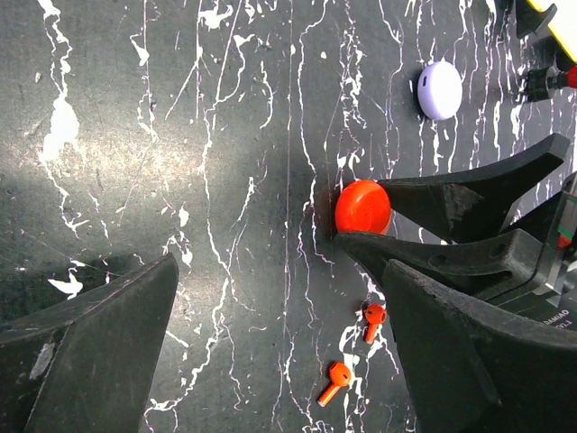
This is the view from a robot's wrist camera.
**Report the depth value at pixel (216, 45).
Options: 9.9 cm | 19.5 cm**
19.5 cm

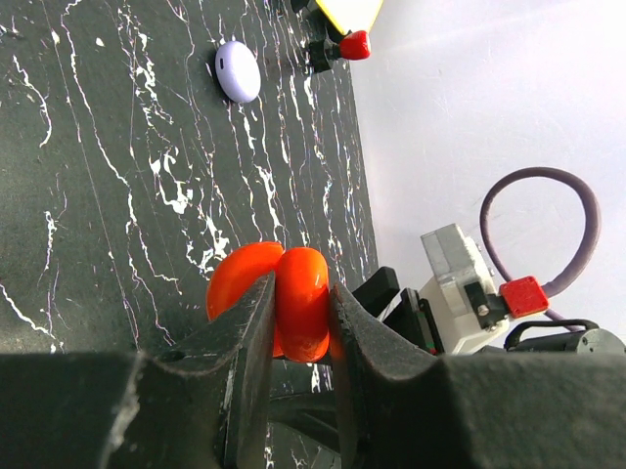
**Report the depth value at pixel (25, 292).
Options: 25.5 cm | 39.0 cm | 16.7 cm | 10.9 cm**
16.7 cm

